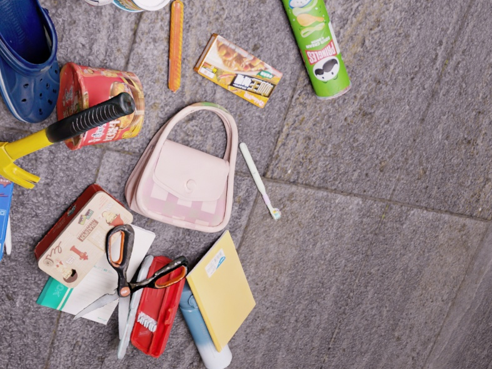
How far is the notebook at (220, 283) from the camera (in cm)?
115.8
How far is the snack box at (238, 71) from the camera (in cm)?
103.5
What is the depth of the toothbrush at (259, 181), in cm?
113.8
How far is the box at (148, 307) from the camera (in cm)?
109.8
